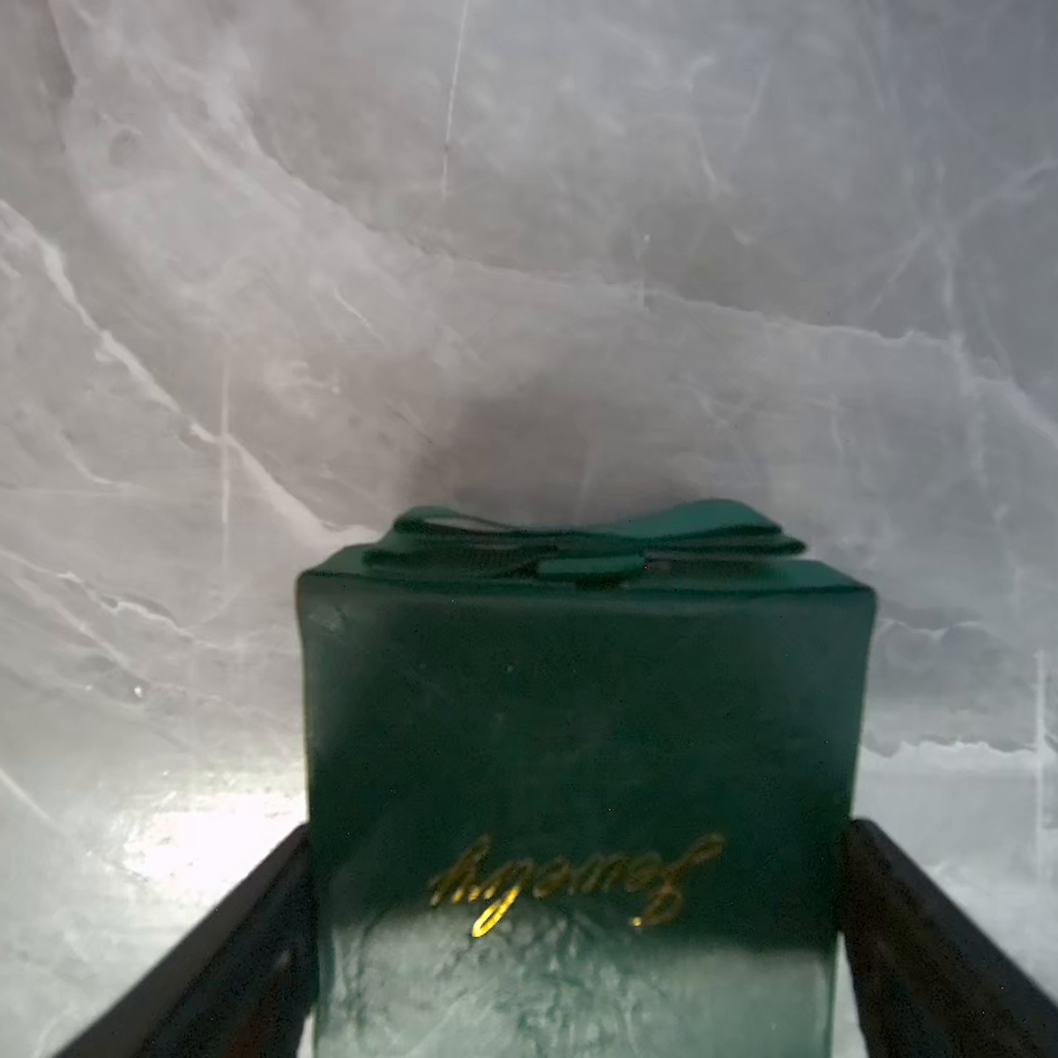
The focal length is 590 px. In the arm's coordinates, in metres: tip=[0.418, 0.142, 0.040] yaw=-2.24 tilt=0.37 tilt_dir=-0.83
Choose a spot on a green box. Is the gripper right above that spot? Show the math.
Green box: at (579, 697)
Going straight down, the gripper lands at: (588, 854)
Offset right in the picture ≈ -0.002 m
Offset up in the picture ≈ 0.028 m
Picture right, in the arm's axes = (cos(yaw), sin(yaw)) = (cos(-2.24), sin(-2.24)) = (-0.620, -0.784)
Picture up, in the arm's axes = (-sin(yaw), cos(yaw)) = (0.784, -0.620)
Move = offset right · picture right + offset up · picture up = -0.002 · (-0.620, -0.784) + 0.028 · (0.784, -0.620) = (0.023, -0.016) m
Target = tip + move = (0.418, 0.142) + (0.023, -0.016) = (0.441, 0.126) m
Length of the move = √(0.023² + (-0.016)²) = 0.028 m
Lined up (within 0.02 m)? 0.028 ≥ 0.02, so no
